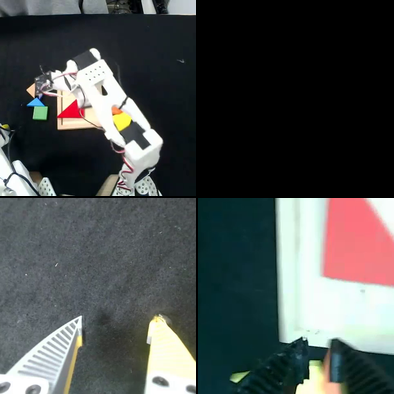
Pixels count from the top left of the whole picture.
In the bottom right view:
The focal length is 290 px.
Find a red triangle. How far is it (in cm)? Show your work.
Pixel: (363, 250)
Endpoints: (322, 266), (382, 223)
Size in pixels = √((382 - 322)² + (266 - 223)²) = 74 px
Real size ≈ 4.4 cm
Depth = focal length · real size / size in pixels = 290 · 4.4 / 74 = 17.2 cm
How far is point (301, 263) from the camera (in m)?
0.185
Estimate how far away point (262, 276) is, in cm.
19.0
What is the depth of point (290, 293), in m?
0.195
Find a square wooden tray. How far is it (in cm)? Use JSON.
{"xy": [290, 256], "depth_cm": 18.3}
